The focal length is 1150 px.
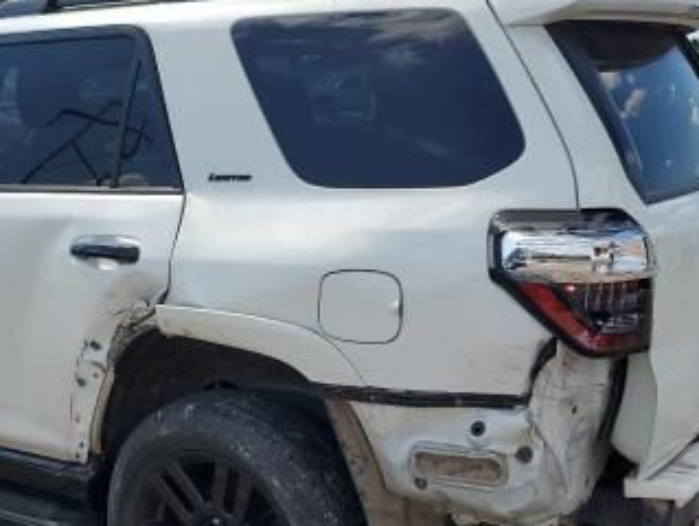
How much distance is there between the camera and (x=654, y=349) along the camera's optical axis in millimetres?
2824

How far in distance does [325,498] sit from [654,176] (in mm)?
1177

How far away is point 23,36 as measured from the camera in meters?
3.69

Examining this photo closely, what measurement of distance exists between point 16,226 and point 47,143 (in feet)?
0.96

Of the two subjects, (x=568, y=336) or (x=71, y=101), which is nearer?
(x=568, y=336)

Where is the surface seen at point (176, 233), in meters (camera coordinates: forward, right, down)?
(3.17, -0.48, -0.08)

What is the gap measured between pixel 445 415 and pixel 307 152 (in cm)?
80

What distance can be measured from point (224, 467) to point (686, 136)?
1.62 metres

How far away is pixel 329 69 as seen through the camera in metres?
3.14

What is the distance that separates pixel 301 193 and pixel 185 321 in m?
0.47

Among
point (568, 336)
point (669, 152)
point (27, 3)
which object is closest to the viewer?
point (568, 336)

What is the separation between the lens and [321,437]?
10.4 ft

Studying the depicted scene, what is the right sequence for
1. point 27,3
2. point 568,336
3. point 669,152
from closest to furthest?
point 568,336
point 669,152
point 27,3

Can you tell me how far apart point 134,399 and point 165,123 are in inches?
32.9

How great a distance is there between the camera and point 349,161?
3044mm

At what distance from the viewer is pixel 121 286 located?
3206 mm

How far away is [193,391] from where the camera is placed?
11.3 ft

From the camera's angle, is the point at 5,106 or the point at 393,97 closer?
the point at 393,97

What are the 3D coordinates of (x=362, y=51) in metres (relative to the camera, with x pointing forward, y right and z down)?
(3.11, 0.03, -0.56)

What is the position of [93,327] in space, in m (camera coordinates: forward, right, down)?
(3.26, -0.74, 0.18)

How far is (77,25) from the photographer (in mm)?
3565

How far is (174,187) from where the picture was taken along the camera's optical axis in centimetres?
325

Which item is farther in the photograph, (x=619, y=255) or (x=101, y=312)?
(x=101, y=312)
